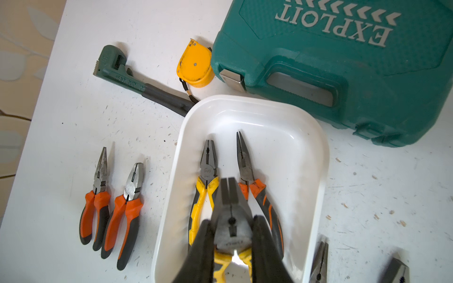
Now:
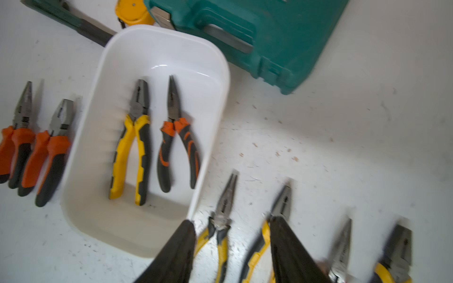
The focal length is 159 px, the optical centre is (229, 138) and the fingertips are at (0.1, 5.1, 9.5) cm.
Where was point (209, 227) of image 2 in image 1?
out of view
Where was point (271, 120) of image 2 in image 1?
[362, 175]
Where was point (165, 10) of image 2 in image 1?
[236, 72]
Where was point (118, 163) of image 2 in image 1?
[193, 230]
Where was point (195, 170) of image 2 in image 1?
[280, 241]
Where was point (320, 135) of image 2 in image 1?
[435, 193]
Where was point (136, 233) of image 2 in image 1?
out of view
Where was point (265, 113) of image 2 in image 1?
[353, 167]
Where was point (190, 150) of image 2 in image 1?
[271, 217]
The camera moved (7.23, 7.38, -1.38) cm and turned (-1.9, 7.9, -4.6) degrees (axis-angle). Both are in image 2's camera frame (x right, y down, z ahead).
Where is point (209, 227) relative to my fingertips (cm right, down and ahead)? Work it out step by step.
Same point in image 1: out of view, so can't triangulate
Depth ≈ 22.4 cm
Right of the camera ≈ -2.7 cm
Down from the camera ≈ 11.8 cm
From the fingertips = (right, down, depth) - fingertips = (-2.7, 11.8, 22.4) - (0.1, 5.1, 9.5) = (-2.8, 6.7, 12.9) cm
Between the fingers? no
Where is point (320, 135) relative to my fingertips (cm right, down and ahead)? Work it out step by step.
Same point in image 1: (435, 193)
Lens distortion: small
With the camera's turn undone = (435, 193) rotated by (1.9, -7.9, 4.6) degrees = (379, 193)
Shift in x = 379 - 320 = 59 px
Pixels from centre = 379 - 229 = 150 px
Depth = (focal length · move right - pixels from centre · move ahead) / shift = (159 · 7.23 - 150 · (-1.38)) / 59 = (1149.57 - (-207)) / 59 = 1356.57 / 59 = 23.0 cm
Right of the camera = (x - centre x) · depth / focal length = (320 - 229) · 23.0 / 159 = 13.2 cm
Down from the camera = (y - centre y) · depth / focal length = (135 - 138) · 23.0 / 159 = -0.4 cm
From the fingertips = (right, down, depth) - fingertips = (13.2, -0.4, 23.0) - (0.1, 5.1, 9.5) = (13.1, -5.5, 13.5) cm
Between the fingers? no
